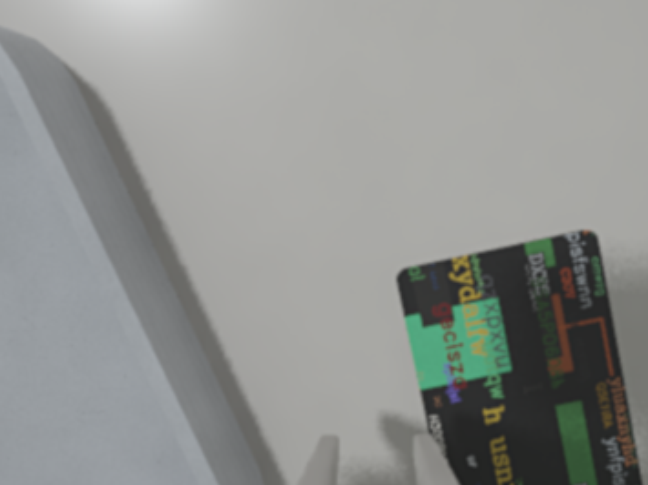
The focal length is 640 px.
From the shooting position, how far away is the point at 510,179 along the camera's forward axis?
163 mm

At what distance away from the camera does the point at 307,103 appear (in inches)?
6.39

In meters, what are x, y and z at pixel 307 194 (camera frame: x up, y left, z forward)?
(0.013, 0.004, 0.166)

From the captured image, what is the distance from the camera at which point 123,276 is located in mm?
146

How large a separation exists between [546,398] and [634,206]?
0.056 m

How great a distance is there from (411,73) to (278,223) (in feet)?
0.170

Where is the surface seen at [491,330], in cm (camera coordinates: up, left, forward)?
(-2.3, -4.5, 17.0)

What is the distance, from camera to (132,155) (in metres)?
0.167

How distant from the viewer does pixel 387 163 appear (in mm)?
164

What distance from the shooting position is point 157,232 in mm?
170

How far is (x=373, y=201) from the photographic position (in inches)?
6.54

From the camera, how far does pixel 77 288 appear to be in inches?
6.71
